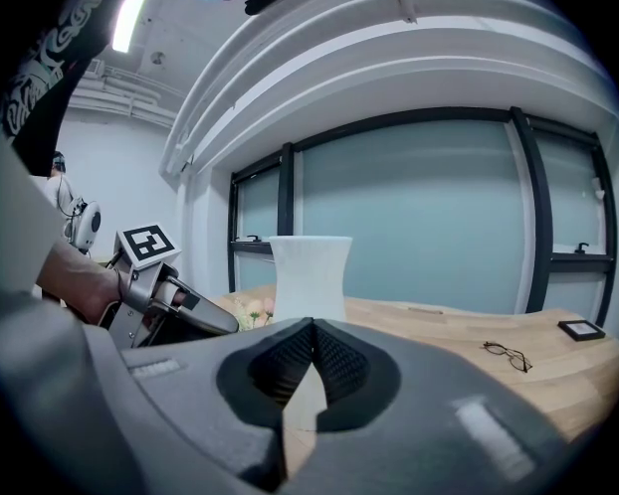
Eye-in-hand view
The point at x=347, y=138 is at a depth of 36 inches.
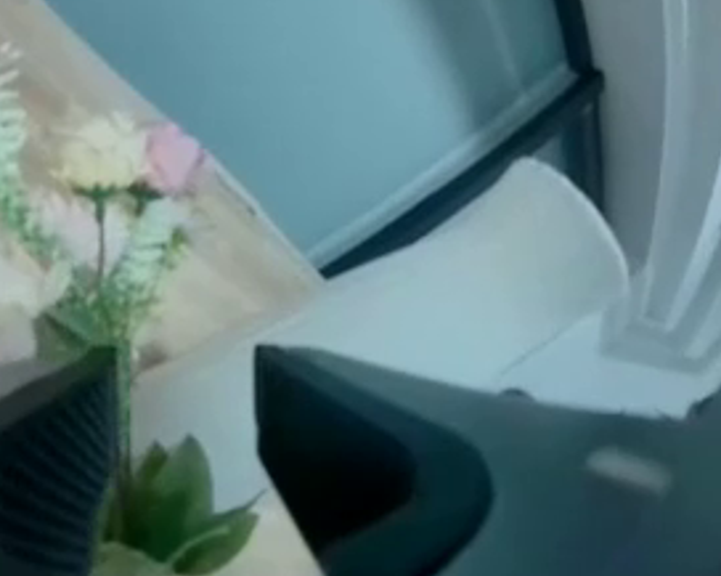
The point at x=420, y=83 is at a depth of 42 inches.
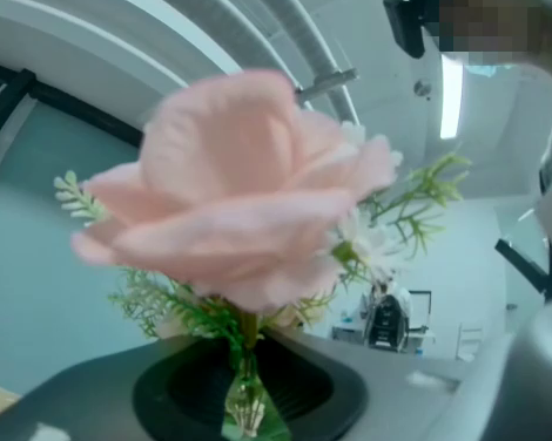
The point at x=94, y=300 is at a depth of 18 inches.
